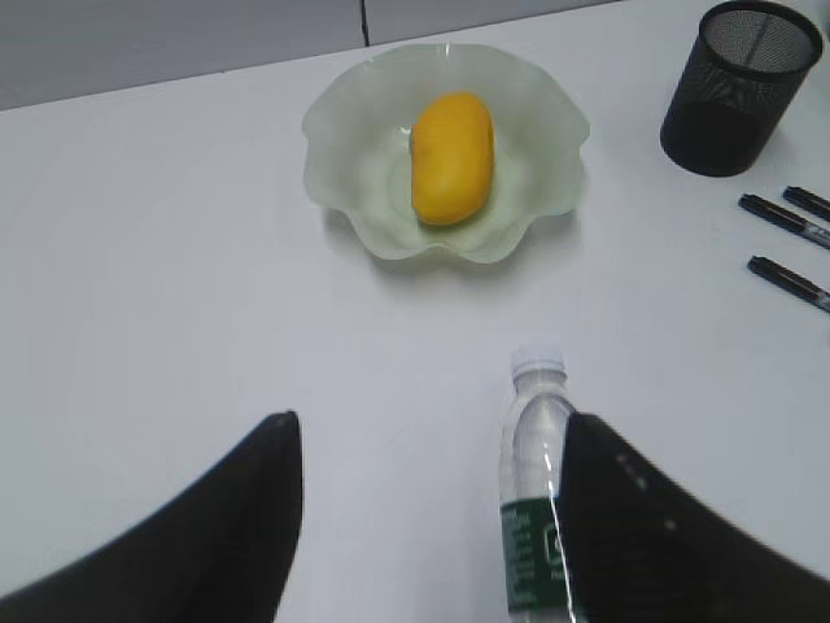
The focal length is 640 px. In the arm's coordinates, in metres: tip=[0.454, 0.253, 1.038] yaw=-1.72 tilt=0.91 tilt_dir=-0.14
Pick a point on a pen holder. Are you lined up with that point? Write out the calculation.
Pen holder: at (739, 92)
Where the gripper would land if lowered straight down: (425, 602)
Error right in the picture ≈ 0.214 m
Error up in the picture ≈ 0.305 m
Picture right, in the arm's axes = (cos(yaw), sin(yaw)) = (cos(-1.72), sin(-1.72)) = (-0.149, -0.989)
Picture up, in the arm's axes = (-sin(yaw), cos(yaw)) = (0.989, -0.149)
Move = error right × picture right + error up × picture up = 0.214 × (-0.149, -0.989) + 0.305 × (0.989, -0.149) = (0.270, -0.257) m
Target = tip + move = (0.454, 0.253) + (0.270, -0.257) = (0.724, -0.004) m
Distance to move = √(0.270² + (-0.257)²) = 0.373 m
Lined up (within 0.02 m)? 0.373 ≥ 0.02, so no
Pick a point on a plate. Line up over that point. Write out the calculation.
Plate: at (336, 144)
Where the gripper would land if lowered straight down: (425, 602)
Error right in the picture ≈ -0.067 m
Error up in the picture ≈ 0.313 m
Picture right, in the arm's axes = (cos(yaw), sin(yaw)) = (cos(-1.72), sin(-1.72)) = (-0.149, -0.989)
Picture up, in the arm's axes = (-sin(yaw), cos(yaw)) = (0.989, -0.149)
Move = error right × picture right + error up × picture up = -0.067 × (-0.149, -0.989) + 0.313 × (0.989, -0.149) = (0.320, 0.020) m
Target = tip + move = (0.454, 0.253) + (0.320, 0.020) = (0.774, 0.273) m
Distance to move = √(0.320² + 0.020²) = 0.321 m
Lined up already (within 0.02 m)? 0.321 ≥ 0.02, so no
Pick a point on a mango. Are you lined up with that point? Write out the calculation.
Mango: at (451, 155)
Where the gripper would land if lowered straight down: (425, 602)
Error right in the picture ≈ 0.020 m
Error up in the picture ≈ 0.282 m
Picture right, in the arm's axes = (cos(yaw), sin(yaw)) = (cos(-1.72), sin(-1.72)) = (-0.149, -0.989)
Picture up, in the arm's axes = (-sin(yaw), cos(yaw)) = (0.989, -0.149)
Move = error right × picture right + error up × picture up = 0.020 × (-0.149, -0.989) + 0.282 × (0.989, -0.149) = (0.276, -0.062) m
Target = tip + move = (0.454, 0.253) + (0.276, -0.062) = (0.730, 0.191) m
Distance to move = √(0.276² + (-0.062)²) = 0.283 m
Lined up (within 0.02 m)? 0.283 ≥ 0.02, so no
